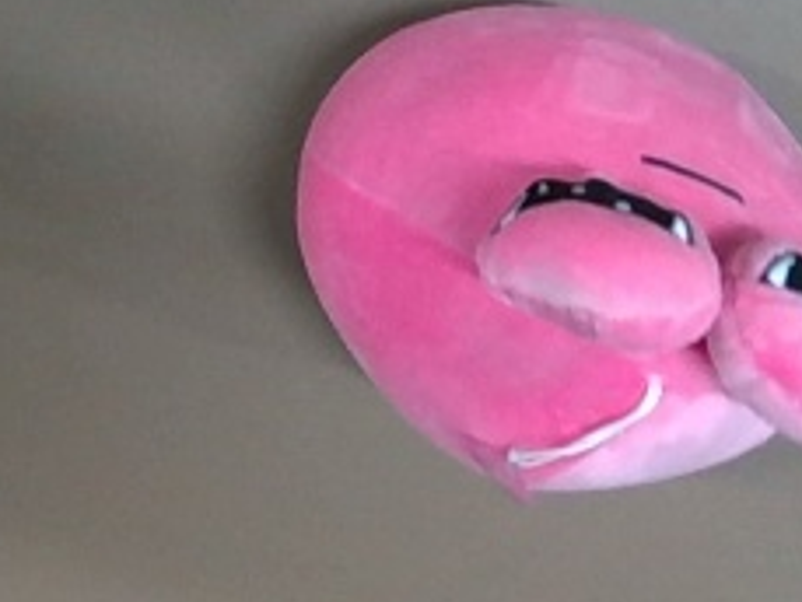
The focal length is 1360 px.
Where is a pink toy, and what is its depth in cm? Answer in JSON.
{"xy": [579, 253], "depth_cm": 32.6}
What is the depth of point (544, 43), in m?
0.403
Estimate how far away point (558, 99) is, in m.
0.389
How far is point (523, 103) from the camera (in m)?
0.391
